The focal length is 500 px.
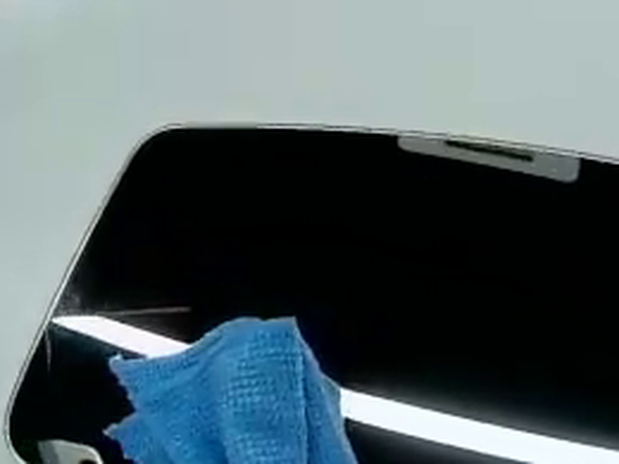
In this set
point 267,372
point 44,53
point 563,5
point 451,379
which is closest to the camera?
point 267,372

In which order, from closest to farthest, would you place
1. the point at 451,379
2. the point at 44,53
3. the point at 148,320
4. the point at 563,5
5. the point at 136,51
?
the point at 451,379 → the point at 148,320 → the point at 563,5 → the point at 136,51 → the point at 44,53

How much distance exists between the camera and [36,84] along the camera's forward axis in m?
0.314

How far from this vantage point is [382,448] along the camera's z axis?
0.128 meters

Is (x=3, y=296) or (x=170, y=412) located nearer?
(x=170, y=412)

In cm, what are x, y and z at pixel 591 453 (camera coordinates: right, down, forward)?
(8.0, 5.7, 11.2)

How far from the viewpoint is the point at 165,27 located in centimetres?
29.9

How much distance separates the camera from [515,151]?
0.175 meters

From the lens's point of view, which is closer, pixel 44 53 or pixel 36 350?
pixel 36 350

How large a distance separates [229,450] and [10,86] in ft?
1.156

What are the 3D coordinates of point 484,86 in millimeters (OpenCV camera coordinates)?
(76, -63, 201)

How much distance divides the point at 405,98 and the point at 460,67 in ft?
0.106

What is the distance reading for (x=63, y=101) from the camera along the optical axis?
0.285m

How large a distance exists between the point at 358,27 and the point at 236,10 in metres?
0.085

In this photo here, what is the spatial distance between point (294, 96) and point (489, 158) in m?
0.094

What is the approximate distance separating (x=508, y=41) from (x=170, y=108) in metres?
0.170

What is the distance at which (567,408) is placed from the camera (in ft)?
0.398

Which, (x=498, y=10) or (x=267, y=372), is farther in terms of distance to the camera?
(x=498, y=10)

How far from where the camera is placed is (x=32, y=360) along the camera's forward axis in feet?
0.571

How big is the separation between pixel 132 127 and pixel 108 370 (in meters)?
0.134

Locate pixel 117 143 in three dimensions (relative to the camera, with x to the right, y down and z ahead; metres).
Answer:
(-0.096, -0.047, 0.240)

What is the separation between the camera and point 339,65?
9.02 inches

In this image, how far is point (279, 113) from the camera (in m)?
0.219
